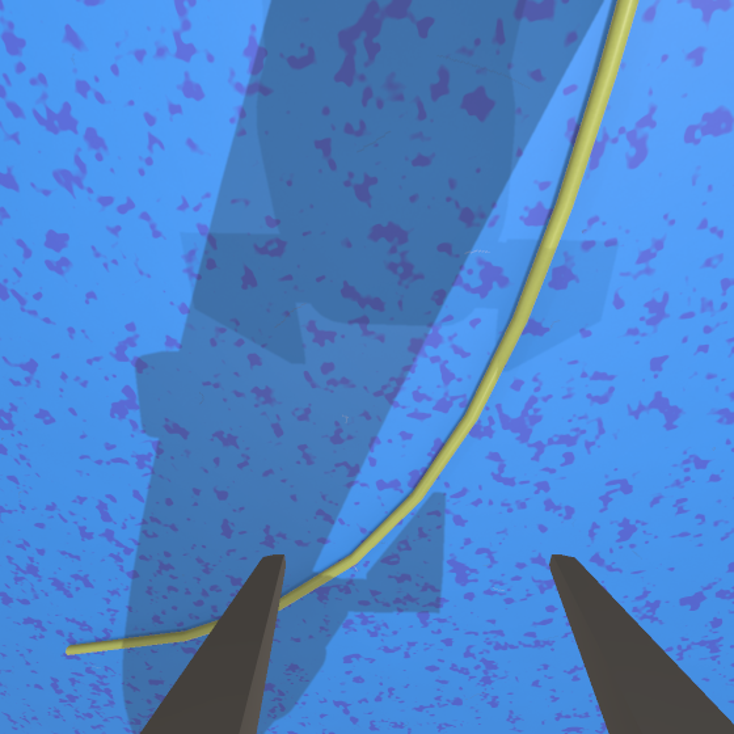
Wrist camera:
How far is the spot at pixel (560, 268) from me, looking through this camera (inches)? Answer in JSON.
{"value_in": 5.4}
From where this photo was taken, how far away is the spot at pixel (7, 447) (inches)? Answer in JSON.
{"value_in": 7.3}
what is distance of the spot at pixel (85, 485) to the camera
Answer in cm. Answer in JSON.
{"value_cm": 19.2}
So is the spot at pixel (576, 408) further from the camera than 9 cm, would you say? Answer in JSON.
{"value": true}
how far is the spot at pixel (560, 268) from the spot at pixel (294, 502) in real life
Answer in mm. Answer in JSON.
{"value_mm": 135}
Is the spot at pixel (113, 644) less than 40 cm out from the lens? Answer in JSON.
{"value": true}
